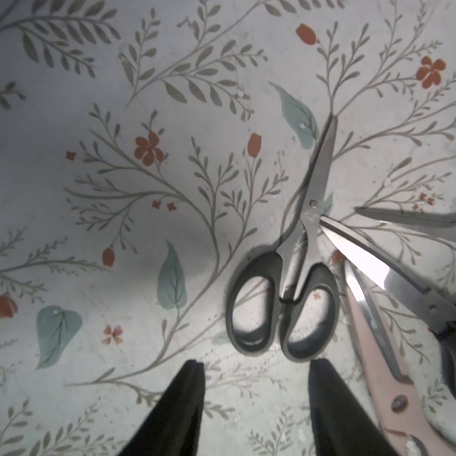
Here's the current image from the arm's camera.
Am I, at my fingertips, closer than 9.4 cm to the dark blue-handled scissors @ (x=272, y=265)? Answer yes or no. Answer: yes
